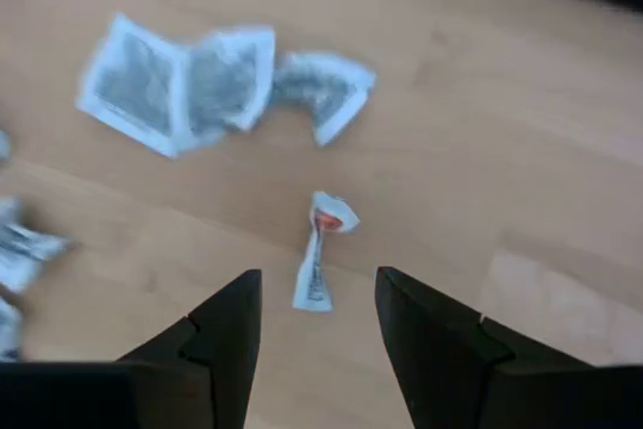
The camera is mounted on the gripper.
Query: distance gripper fingertips→the white sachet @ (332, 216)?
Result: 84 mm.
